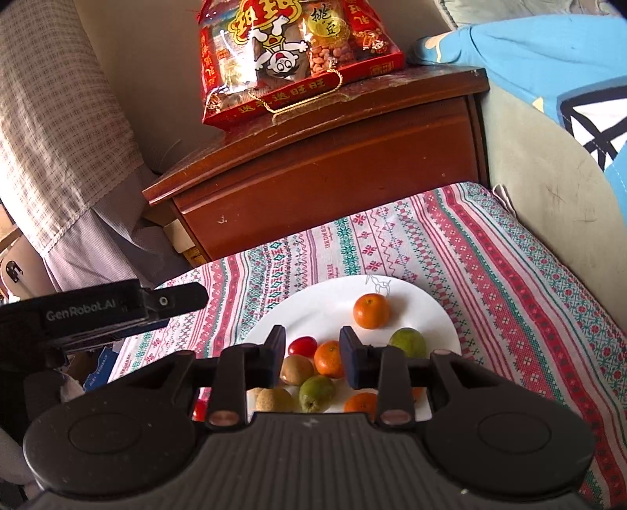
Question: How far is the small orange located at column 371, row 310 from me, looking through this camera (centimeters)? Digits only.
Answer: 23.9

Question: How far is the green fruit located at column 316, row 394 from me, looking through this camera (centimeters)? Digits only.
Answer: 19.4

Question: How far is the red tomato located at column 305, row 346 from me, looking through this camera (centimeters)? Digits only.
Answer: 24.6

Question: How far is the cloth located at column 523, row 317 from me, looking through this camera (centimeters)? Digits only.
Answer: 18.9

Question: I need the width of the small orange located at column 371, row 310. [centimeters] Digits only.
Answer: 3.1

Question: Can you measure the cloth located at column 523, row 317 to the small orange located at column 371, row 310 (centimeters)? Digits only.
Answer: 13.3

